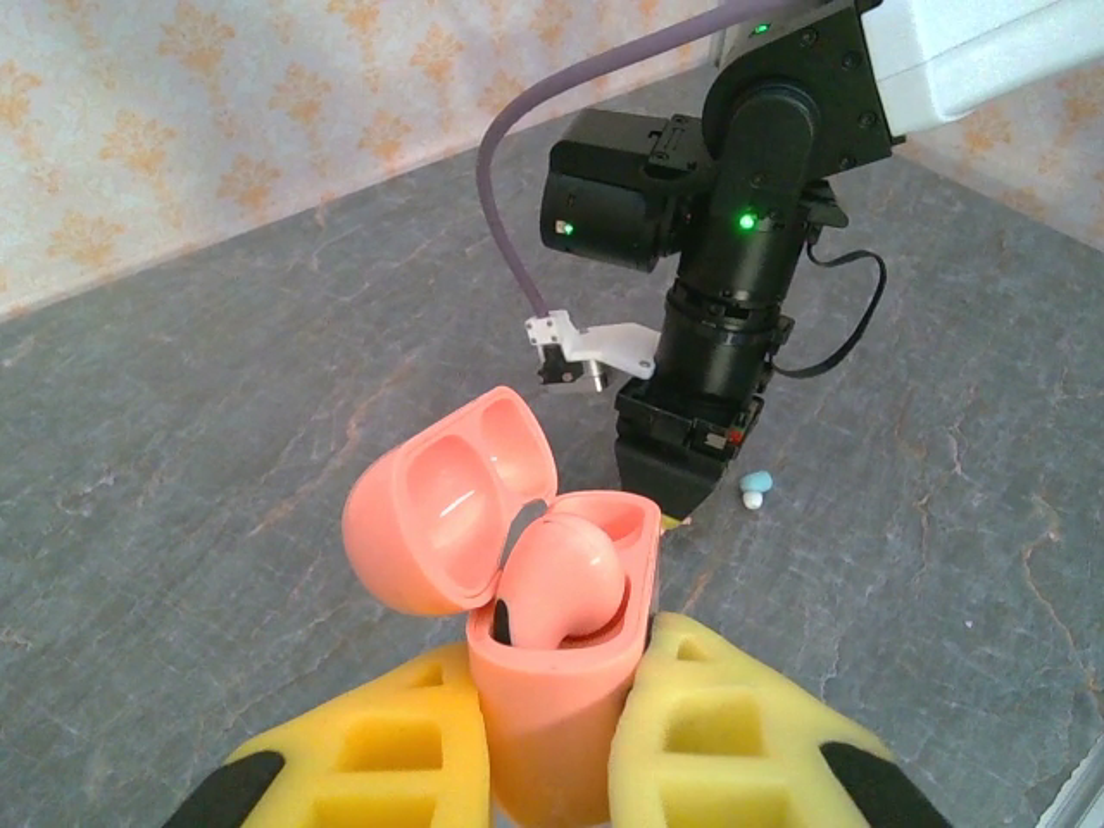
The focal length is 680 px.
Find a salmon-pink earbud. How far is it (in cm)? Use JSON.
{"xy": [561, 585], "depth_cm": 7.7}
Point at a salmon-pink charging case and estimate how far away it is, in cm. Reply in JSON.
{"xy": [426, 518], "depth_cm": 7.8}
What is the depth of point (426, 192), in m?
0.679
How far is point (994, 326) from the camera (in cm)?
55.5
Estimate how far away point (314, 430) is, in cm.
48.2
